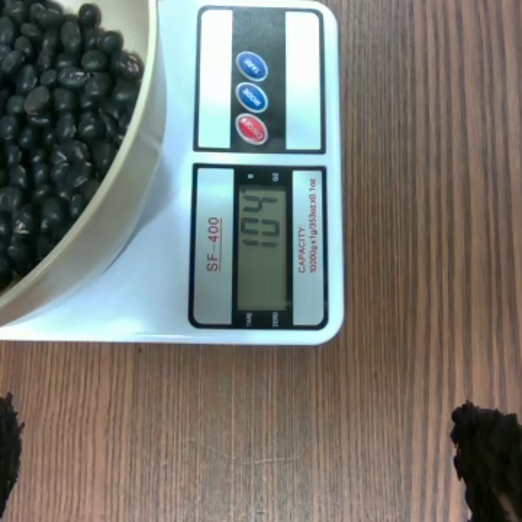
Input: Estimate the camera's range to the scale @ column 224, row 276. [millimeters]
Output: Looks like 191 mm.
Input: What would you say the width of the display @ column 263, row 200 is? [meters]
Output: Best guess: 0.020 m.
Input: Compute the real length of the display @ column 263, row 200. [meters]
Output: Roughly 0.052 m.
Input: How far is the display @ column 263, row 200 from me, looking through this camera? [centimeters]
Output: Estimated at 19.6 cm.
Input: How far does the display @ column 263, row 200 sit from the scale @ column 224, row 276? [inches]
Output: 1.4 in
